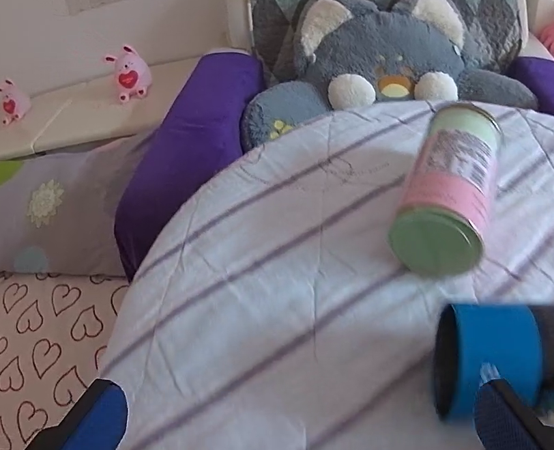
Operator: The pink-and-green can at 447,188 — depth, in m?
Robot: 0.242 m
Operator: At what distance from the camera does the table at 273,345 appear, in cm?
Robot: 25.2 cm
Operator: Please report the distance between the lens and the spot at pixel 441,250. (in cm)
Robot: 25.3 cm
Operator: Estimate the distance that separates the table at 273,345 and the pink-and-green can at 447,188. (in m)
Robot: 0.144 m
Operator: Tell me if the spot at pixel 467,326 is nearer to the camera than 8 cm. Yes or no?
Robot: No
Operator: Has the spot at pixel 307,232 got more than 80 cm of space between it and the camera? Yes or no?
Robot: No
